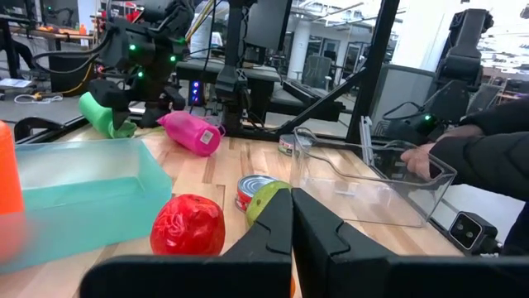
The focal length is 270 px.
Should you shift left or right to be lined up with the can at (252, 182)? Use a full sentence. With respect to the fingers, the can at (252, 182) is located on the left.
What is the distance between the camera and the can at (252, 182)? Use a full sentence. The can at (252, 182) appears at a camera distance of 44.5cm.
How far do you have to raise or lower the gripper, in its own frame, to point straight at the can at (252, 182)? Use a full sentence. The up/down move of the end effector in its own frame that lines it up with the can at (252, 182) is 14.4cm down.
